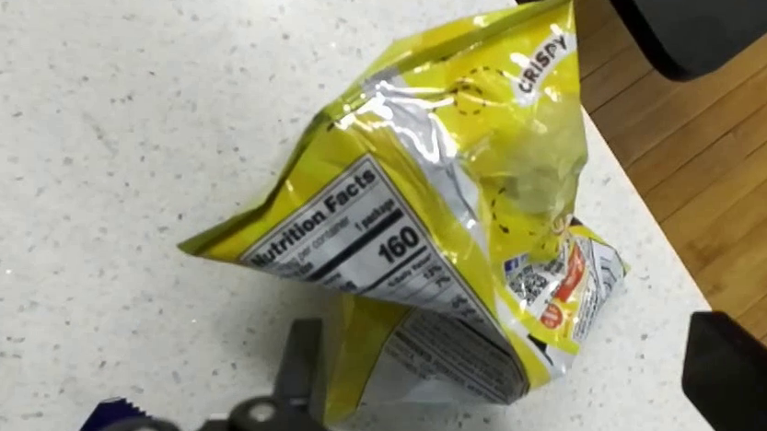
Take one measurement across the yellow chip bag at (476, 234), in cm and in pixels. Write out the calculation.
Actual size ≈ 10.6 cm
Opposite edges: (352, 85), (576, 354)
Size in pixels = √((576 - 352)² + (354 - 85)²) = 350 px
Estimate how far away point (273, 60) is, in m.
0.25
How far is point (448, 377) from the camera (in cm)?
21.0
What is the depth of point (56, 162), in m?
0.23
